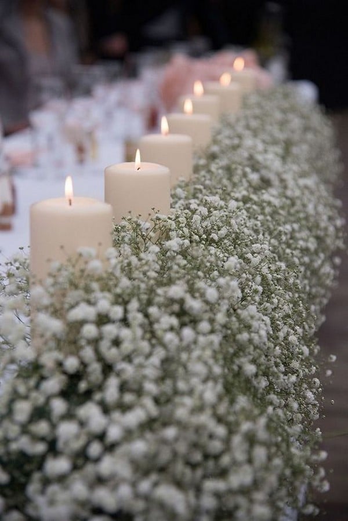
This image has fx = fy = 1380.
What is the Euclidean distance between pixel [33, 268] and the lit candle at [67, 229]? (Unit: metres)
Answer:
around 0.062 metres
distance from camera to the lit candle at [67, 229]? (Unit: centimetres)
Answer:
around 137.9 centimetres
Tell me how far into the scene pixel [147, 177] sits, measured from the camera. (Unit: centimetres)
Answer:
around 157.1 centimetres
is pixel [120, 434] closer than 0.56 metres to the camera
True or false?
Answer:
false
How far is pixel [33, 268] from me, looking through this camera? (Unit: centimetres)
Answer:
around 141.0 centimetres
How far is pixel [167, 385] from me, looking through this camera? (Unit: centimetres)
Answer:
around 126.4 centimetres
